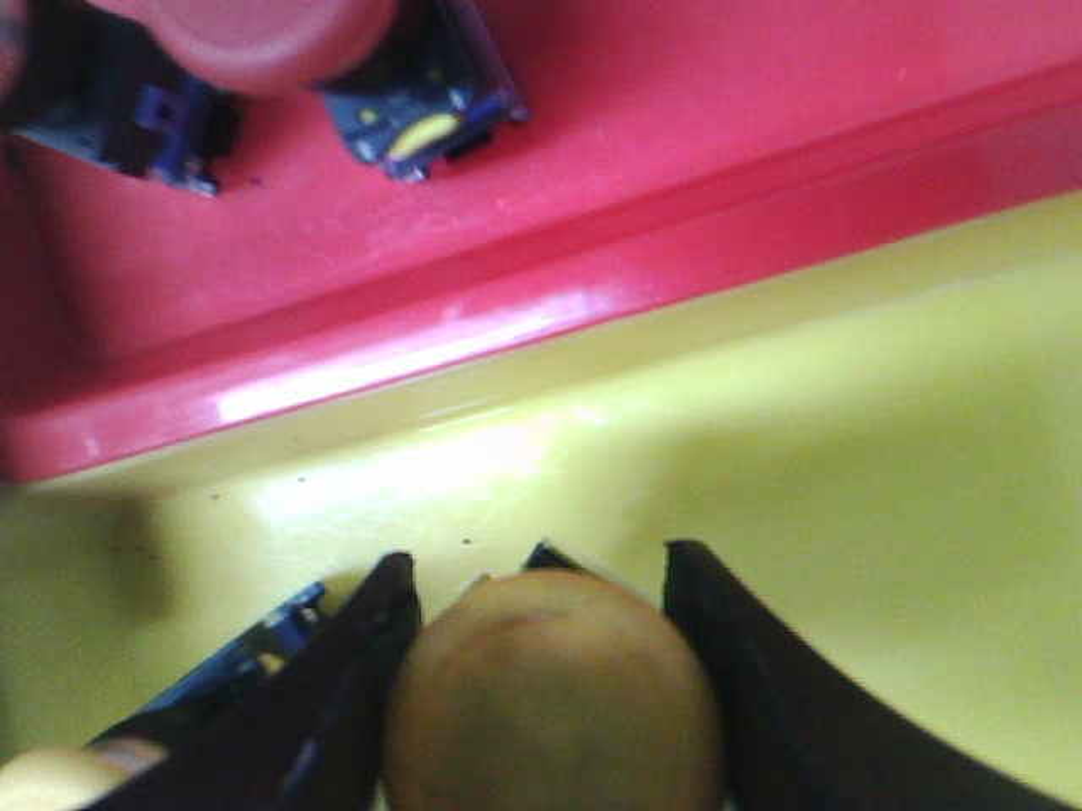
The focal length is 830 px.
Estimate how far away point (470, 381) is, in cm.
16.5
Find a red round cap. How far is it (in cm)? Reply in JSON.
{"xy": [249, 46], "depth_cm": 11.1}
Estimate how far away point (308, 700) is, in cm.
7.8
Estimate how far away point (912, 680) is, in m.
0.17
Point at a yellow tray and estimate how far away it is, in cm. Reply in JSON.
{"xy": [857, 423], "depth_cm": 17.1}
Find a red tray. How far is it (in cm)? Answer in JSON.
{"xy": [712, 144], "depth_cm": 17.1}
